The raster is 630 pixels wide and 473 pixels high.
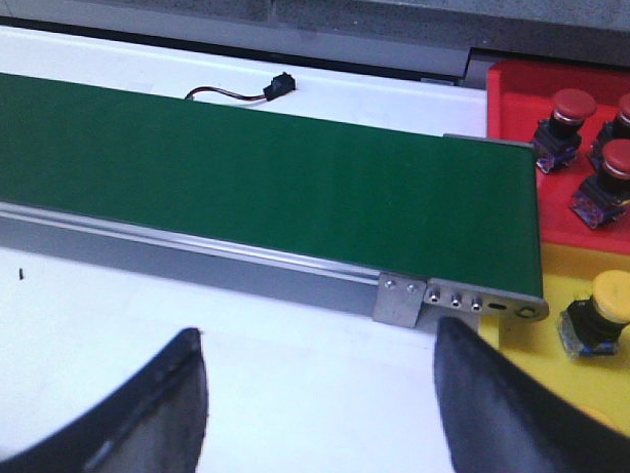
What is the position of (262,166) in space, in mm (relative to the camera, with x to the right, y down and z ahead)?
(-44, -58, 416)

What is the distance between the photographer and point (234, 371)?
38.4 cm

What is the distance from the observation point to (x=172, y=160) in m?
0.42

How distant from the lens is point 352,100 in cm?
57.3

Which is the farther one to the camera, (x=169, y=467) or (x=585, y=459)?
(x=169, y=467)

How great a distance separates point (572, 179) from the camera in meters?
0.50

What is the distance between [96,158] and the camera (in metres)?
0.42

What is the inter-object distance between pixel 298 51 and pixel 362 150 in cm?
24.5

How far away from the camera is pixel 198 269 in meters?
0.44

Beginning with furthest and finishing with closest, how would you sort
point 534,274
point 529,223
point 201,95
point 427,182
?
point 201,95 > point 427,182 > point 529,223 > point 534,274

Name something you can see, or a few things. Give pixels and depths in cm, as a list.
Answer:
- red tray [513,91]: 57.3 cm
- yellow button [616,297]: 33.1 cm
- green conveyor belt [257,184]: 40.4 cm
- black connector [280,86]: 57.3 cm
- yellow tray [564,281]: 42.6 cm

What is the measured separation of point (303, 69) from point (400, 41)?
0.12 meters

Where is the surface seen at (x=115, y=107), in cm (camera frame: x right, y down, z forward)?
(-18.2, -11.8, 46.0)

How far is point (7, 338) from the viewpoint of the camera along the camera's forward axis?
401mm

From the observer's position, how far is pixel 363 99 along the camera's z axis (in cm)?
57.4

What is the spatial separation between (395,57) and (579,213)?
10.54 inches

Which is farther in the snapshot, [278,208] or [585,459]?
[278,208]

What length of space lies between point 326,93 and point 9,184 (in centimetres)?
33.5
